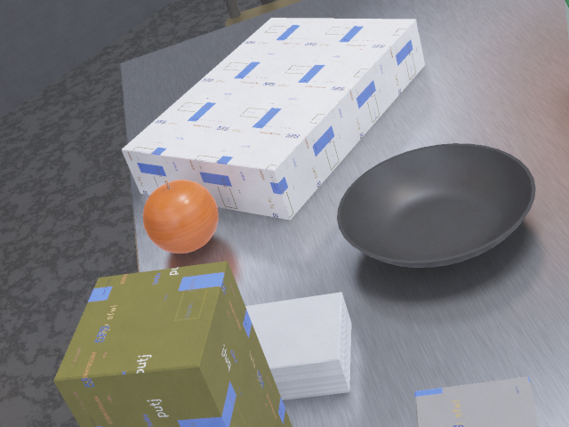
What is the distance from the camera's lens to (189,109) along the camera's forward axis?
93.8 centimetres

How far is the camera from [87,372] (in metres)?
0.418

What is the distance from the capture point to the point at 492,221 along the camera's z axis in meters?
0.743

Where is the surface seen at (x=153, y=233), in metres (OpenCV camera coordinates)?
(-0.118, 0.018, 0.802)

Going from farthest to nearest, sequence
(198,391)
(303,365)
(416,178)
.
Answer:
(416,178) → (303,365) → (198,391)

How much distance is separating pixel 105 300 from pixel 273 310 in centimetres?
23.7

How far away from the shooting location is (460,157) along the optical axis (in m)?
0.794

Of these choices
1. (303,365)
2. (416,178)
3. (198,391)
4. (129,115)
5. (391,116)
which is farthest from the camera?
(129,115)

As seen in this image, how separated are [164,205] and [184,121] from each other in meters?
0.154

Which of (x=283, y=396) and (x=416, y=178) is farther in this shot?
(x=416, y=178)

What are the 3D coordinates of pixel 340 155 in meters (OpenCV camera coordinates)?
(0.056, -0.057, 0.883)

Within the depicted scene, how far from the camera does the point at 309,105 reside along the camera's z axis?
875mm

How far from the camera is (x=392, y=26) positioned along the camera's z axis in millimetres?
968

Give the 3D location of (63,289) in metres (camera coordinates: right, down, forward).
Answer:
(-0.560, 0.193, 2.249)

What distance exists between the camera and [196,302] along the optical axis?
438 mm

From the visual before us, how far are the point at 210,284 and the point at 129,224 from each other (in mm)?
2004

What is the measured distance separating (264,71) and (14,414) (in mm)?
1253

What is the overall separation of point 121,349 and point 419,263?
0.316 meters

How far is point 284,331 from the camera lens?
65.7 cm

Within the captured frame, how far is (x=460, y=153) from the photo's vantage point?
2.605ft

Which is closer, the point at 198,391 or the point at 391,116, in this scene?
the point at 198,391

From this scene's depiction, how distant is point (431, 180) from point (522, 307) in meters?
0.175
